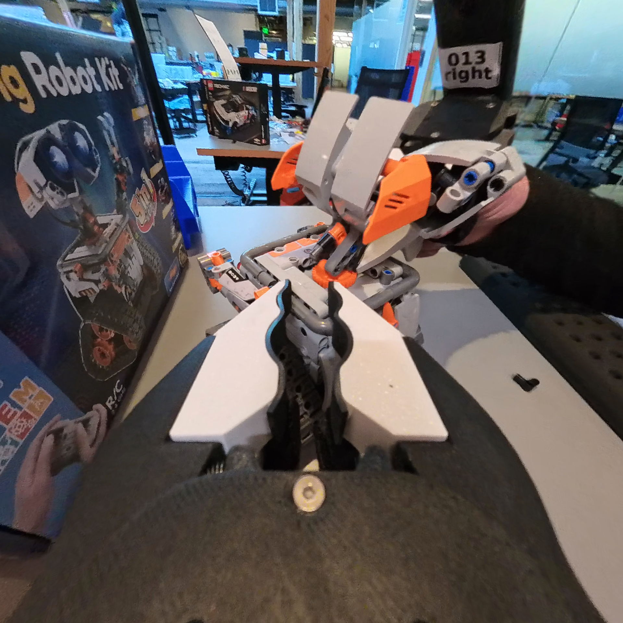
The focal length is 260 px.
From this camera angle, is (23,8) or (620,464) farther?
(23,8)

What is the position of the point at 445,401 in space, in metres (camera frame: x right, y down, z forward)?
(0.036, 0.024, 0.071)

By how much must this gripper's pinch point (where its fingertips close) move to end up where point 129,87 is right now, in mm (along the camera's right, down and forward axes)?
(-157, -177, 74)

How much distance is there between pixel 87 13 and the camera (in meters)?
4.372

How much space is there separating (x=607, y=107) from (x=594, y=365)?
3.001 m

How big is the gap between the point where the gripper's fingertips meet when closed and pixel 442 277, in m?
0.289

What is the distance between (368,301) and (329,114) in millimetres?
95

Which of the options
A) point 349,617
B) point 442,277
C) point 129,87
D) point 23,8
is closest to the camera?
point 349,617

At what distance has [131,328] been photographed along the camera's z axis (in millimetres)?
227

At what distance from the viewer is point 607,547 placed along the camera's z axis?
0.160m

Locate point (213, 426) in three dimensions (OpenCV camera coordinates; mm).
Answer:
(-24, 29, 65)

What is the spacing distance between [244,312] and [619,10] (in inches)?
149.40

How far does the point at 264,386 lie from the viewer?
75 millimetres

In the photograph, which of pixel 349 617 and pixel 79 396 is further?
pixel 79 396

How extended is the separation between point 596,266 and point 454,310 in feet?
0.430

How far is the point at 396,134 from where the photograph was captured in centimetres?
11.3

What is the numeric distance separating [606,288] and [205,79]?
6.218ft

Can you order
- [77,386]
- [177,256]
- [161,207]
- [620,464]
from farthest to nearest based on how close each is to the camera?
1. [177,256]
2. [161,207]
3. [620,464]
4. [77,386]

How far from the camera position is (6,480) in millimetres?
123

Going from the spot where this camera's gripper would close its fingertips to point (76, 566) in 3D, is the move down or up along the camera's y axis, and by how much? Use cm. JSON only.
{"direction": "down", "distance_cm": 5.8}

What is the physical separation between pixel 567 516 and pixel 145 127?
1.506 ft

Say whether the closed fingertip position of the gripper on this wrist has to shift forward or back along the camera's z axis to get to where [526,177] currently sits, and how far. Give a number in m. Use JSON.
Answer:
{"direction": "forward", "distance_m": 0.057}

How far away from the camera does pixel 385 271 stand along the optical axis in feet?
0.554

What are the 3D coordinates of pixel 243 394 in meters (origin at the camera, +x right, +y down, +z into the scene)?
(-0.019, 0.023, 0.073)

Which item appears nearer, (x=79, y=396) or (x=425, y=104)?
(x=79, y=396)

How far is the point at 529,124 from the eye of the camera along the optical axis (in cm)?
428.8

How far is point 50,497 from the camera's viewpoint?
14.7 cm
